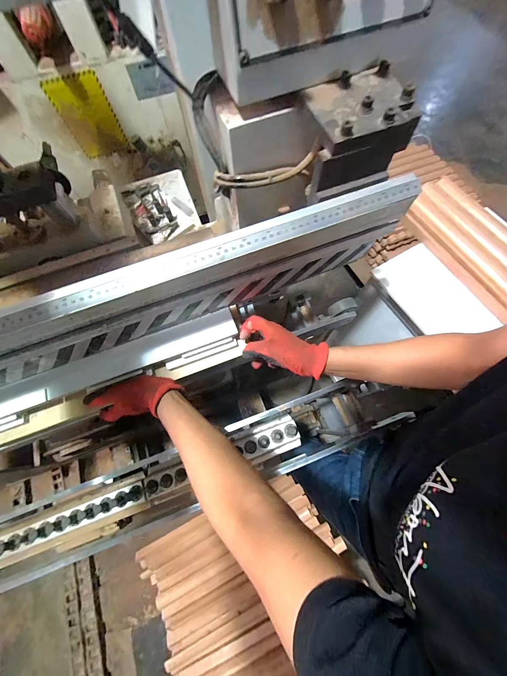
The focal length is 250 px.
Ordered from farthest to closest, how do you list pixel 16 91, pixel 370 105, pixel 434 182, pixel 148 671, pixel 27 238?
pixel 16 91
pixel 148 671
pixel 434 182
pixel 27 238
pixel 370 105

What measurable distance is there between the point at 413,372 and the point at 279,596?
31.9 centimetres

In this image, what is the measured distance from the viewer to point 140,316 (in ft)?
1.167

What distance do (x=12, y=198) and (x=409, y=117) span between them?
0.587m

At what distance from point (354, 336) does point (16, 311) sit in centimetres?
87.5

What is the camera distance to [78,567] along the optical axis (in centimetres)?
103.8

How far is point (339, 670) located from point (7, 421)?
0.562 m

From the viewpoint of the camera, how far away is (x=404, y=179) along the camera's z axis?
324 mm

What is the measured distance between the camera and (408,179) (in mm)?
324

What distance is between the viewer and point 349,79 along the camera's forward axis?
0.962 ft

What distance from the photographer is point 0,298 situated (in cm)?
48.1

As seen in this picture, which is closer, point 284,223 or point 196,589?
point 284,223

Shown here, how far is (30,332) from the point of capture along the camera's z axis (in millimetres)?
303

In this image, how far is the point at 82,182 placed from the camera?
4.033 ft

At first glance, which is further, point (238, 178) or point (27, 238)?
point (27, 238)

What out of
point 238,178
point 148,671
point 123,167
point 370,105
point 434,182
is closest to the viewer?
point 370,105

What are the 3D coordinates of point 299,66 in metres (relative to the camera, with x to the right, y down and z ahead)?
(0.050, -0.298, 0.275)

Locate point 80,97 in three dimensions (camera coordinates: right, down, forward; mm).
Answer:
(-688, -959, 1003)

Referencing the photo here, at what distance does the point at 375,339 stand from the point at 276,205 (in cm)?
55.3

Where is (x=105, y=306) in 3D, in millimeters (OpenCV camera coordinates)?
(-182, -38, 309)

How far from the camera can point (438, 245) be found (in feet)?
2.095

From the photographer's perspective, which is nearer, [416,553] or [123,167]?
[416,553]

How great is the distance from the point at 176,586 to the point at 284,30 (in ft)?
4.045
